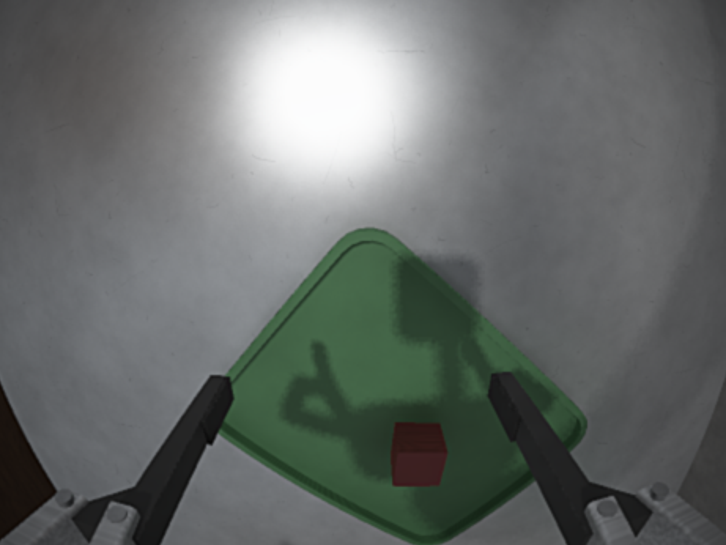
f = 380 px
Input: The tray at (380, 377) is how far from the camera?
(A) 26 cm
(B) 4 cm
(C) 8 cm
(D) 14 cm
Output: A
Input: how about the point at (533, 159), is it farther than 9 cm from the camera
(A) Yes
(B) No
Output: A
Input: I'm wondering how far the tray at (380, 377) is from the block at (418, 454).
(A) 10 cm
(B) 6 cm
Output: B
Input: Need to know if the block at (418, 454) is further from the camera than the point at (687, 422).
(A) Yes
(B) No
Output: B
